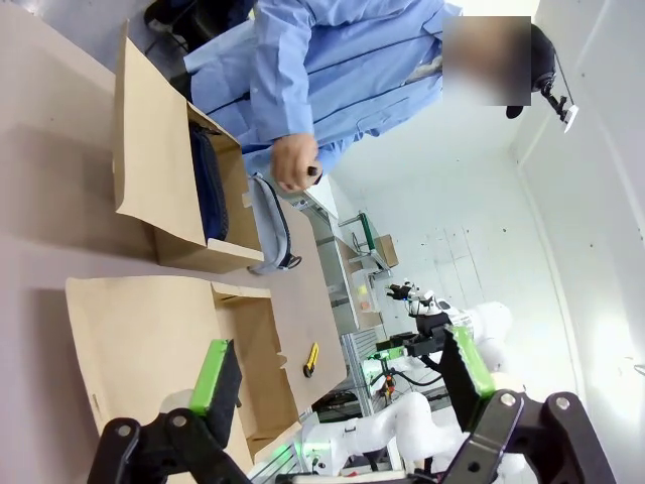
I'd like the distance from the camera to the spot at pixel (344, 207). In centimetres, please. about 260 centimetres
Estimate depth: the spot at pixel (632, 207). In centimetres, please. about 172 centimetres
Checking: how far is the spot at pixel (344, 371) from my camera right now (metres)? about 1.18 metres
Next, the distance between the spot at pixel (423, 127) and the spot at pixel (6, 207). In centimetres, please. about 317 centimetres
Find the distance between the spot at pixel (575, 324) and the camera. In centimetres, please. about 283 centimetres
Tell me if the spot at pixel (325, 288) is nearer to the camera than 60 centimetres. no
